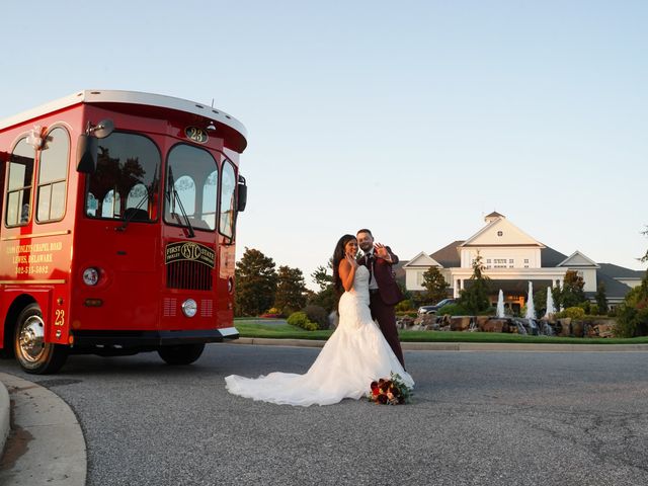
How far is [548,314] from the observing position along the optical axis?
35250 millimetres

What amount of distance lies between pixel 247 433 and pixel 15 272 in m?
5.19

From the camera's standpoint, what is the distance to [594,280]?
59250mm

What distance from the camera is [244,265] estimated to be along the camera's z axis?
129ft

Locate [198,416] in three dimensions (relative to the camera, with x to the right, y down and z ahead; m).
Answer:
(-1.09, 1.52, 5.47)

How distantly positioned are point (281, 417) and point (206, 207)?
3896 mm

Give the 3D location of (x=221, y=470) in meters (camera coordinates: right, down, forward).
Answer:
(-0.63, 1.39, 3.82)

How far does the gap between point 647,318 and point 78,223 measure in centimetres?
2159

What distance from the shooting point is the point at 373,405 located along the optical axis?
20.4ft

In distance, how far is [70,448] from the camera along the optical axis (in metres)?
4.28

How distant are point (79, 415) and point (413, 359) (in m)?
6.97

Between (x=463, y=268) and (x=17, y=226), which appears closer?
(x=17, y=226)

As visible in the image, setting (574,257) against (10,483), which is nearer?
(10,483)

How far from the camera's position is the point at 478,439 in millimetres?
4668

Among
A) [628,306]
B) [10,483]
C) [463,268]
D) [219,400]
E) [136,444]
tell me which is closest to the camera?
[10,483]

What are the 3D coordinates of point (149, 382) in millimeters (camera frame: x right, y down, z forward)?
(-2132, 1699, 7637)

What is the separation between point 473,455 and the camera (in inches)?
166

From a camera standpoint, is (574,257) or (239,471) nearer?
(239,471)

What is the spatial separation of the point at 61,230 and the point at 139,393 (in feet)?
7.77

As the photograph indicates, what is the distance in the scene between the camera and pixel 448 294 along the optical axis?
182 feet

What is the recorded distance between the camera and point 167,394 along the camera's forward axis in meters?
6.67

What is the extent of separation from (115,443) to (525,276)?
54.6 meters

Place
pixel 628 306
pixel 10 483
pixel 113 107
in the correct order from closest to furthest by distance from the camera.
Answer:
pixel 10 483, pixel 113 107, pixel 628 306
